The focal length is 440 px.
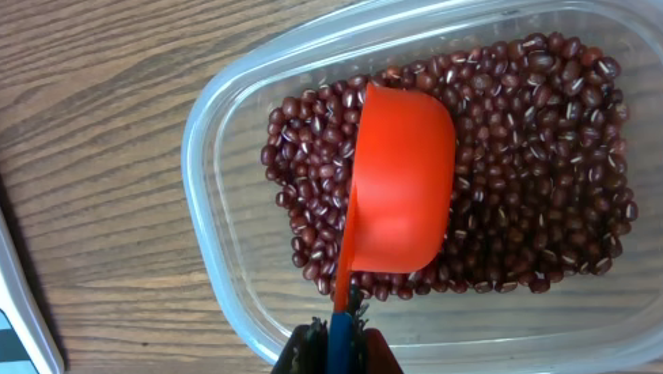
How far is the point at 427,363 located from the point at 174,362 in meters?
0.15

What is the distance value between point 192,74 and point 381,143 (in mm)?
135

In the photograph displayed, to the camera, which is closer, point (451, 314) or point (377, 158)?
point (377, 158)

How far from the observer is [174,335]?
26.5cm

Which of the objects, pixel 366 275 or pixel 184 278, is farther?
pixel 184 278

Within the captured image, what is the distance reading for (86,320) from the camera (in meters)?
0.28

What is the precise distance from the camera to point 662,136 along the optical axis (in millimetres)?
169

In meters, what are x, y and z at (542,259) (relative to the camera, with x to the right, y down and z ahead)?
(0.080, 0.027, 0.162)

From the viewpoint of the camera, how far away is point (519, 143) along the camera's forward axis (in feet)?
0.54

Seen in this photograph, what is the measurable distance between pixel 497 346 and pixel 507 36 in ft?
0.47

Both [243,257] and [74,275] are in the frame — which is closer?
[243,257]

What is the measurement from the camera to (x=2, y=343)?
0.28m

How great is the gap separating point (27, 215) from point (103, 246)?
0.186 feet

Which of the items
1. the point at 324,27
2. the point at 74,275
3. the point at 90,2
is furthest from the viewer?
the point at 74,275

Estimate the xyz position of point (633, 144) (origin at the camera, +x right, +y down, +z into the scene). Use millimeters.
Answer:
(122, -17, 172)

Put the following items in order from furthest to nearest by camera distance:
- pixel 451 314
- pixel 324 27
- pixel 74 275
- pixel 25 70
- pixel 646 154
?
pixel 74 275 → pixel 25 70 → pixel 451 314 → pixel 646 154 → pixel 324 27

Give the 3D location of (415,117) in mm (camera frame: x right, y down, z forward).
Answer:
(26, -21, 134)

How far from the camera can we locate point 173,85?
0.23m

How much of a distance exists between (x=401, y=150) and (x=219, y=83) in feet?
0.20

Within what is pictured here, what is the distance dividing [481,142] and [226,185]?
0.429ft

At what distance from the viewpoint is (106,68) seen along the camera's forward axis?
0.24m

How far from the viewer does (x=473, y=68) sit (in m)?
0.16

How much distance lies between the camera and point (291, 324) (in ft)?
0.79
